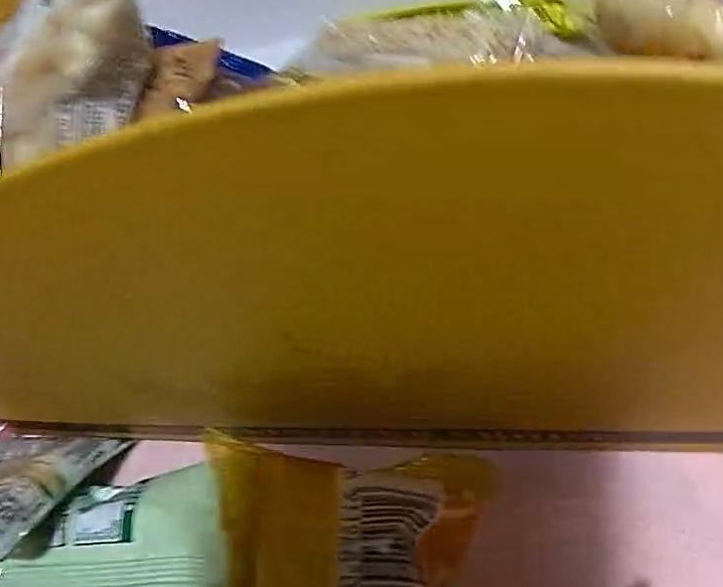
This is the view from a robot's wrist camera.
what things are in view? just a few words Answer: yellow panel, assorted plastic packets, pink surface
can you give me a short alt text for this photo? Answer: a wide yellow panel runs across the view with shiny packets above and below it.
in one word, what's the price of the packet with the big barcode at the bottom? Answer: unknown
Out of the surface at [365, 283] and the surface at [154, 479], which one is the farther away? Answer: surface at [154, 479]
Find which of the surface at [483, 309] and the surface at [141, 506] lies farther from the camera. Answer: surface at [141, 506]
